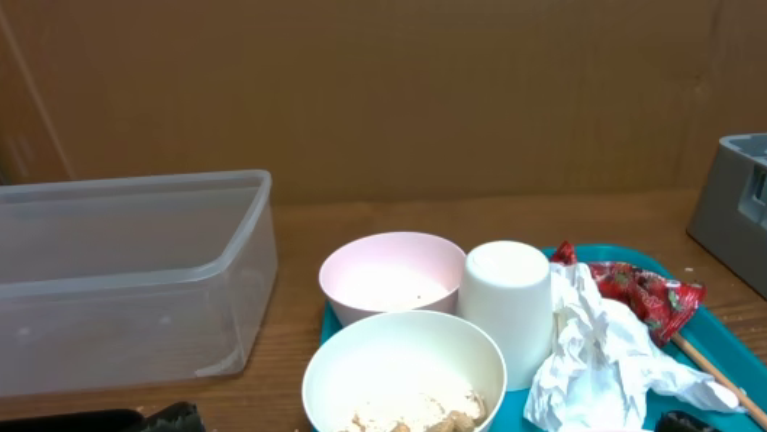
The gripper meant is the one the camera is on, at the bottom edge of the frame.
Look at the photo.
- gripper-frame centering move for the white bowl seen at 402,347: left by 2 centimetres, down by 12 centimetres
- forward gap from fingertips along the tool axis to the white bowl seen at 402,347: 19 centimetres
